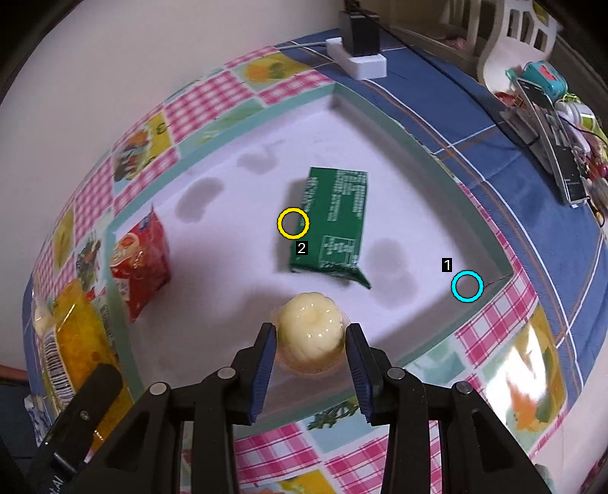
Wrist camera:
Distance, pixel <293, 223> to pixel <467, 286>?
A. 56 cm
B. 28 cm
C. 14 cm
C
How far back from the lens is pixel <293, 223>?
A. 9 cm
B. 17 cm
B
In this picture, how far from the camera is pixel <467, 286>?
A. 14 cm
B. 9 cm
A
